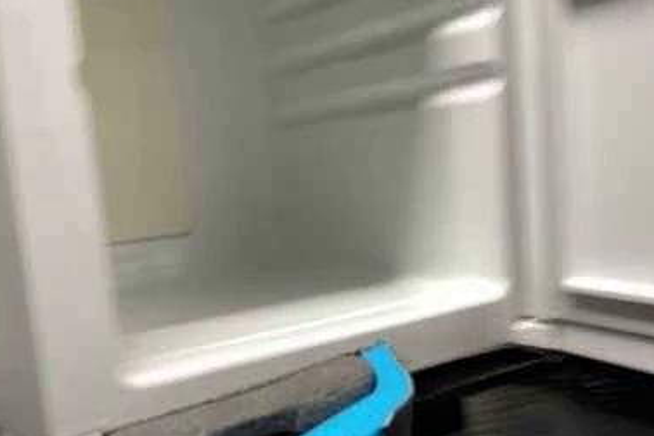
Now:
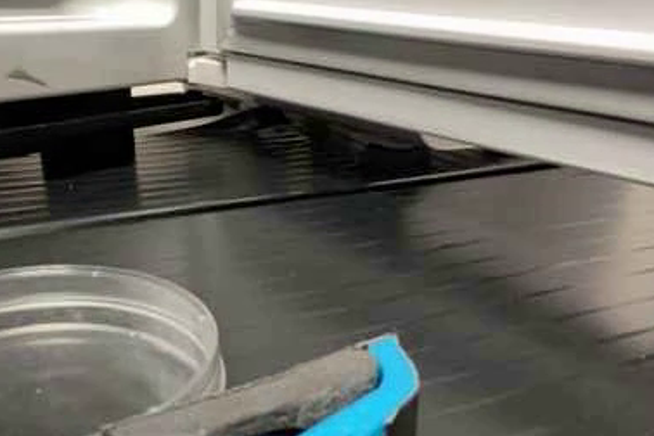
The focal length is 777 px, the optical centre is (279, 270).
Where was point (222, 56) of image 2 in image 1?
[549, 322]
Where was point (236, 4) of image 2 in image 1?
[566, 281]
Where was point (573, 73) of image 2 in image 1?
out of view
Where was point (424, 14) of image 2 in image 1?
out of view
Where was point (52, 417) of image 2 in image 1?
out of view
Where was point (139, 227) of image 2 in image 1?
out of view
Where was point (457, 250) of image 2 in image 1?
out of view
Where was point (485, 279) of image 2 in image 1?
out of view
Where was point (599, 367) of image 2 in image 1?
out of view
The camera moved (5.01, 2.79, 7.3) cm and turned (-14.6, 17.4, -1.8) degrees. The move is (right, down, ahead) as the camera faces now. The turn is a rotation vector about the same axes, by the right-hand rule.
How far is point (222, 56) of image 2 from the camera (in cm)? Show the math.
Match in image 1: (549, 322)
Lens distortion: small
Without the rotation = (549, 322) rotated by (14.6, -17.4, 1.8) degrees = (305, 128)
Parallax in x = 305 − 222 = 83 px
Pixels from centre = 305 − 279 = 26 px
Depth = (focal length × move right − pixels from centre × move ahead) ÷ parallax = (777 × 5.01 − 26 × 7.3) ÷ 83 = (3892.77 − 189.8) ÷ 83 = 3702.97 ÷ 83 = 44.6 cm
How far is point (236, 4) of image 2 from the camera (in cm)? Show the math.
Match in image 1: (566, 281)
Lens distortion: small
Without the rotation = (566, 281) rotated by (14.6, -17.4, 1.8) degrees = (324, 89)
Parallax in x = 324 − 236 = 88 px
Pixels from centre = 324 − 279 = 45 px
Depth = (focal length × move right − pixels from centre × move ahead) ÷ parallax = (777 × 5.01 − 45 × 7.3) ÷ 88 = (3892.77 − 328.5) ÷ 88 = 3564.27 ÷ 88 = 40.5 cm
